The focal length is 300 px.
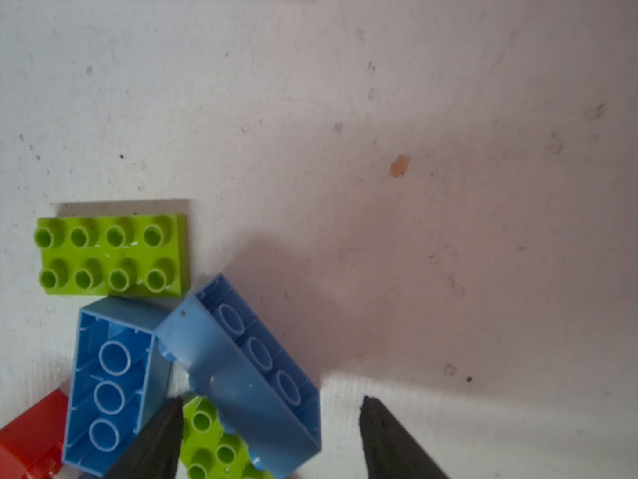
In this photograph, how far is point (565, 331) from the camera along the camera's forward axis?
12.5 centimetres

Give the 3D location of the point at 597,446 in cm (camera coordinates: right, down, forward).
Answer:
(10.3, 7.3, 13.0)

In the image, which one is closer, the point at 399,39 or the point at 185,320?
the point at 185,320

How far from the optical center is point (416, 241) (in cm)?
12.1

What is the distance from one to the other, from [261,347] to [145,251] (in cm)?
5.9

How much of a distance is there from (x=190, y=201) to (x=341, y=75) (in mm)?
75

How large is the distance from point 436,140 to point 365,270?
0.05 m

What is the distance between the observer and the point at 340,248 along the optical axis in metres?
0.12

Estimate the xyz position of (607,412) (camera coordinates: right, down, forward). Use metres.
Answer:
(0.104, 0.060, 0.129)

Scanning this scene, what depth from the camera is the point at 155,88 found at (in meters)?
0.11

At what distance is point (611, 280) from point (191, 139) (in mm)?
162

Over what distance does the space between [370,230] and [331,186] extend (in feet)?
0.07

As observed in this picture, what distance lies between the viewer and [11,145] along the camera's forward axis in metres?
0.11

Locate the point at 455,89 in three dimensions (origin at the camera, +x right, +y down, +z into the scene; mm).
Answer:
(47, -49, 116)

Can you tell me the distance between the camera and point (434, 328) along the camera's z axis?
12.4 centimetres

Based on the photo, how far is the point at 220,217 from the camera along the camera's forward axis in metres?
0.12

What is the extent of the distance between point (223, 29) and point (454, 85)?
87 millimetres

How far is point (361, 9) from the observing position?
4.40 inches

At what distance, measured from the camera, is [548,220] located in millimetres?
121

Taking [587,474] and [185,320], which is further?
[587,474]
